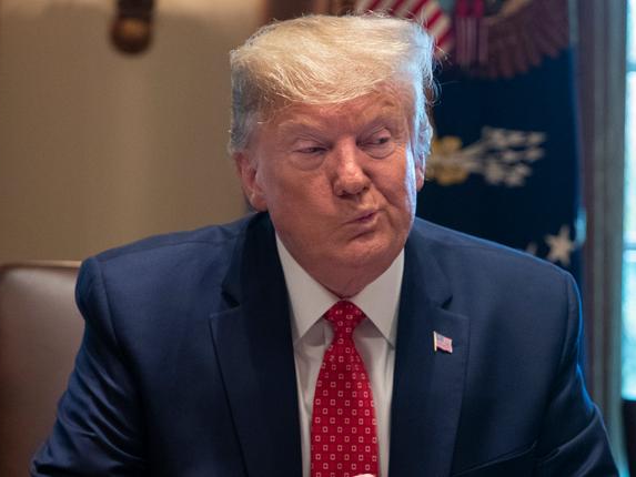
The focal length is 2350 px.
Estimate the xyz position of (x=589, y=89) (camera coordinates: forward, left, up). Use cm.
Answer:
(748, -86, 47)

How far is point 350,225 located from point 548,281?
1.95 ft

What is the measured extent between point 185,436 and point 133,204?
3.63m

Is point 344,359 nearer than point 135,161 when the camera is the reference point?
Yes

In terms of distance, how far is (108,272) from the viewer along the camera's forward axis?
400 cm

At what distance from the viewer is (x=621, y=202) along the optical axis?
7.58 meters

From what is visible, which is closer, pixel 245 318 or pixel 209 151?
pixel 245 318

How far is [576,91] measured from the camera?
7.42m

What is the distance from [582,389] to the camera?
3953 mm

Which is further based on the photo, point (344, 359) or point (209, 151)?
point (209, 151)

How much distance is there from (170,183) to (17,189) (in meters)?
0.49

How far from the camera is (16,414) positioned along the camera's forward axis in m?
4.35

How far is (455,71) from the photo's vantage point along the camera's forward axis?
23.6 feet

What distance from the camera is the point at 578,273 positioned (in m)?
7.28

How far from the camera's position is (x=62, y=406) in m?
3.86

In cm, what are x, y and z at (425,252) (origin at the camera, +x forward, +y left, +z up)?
(412, -19, -2)

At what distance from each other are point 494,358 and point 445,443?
227mm

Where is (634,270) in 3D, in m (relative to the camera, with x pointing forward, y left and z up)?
(8.73, -1.17, -0.12)

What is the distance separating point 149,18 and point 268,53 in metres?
3.57

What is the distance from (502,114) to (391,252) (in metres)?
3.60

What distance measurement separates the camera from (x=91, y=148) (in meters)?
7.22
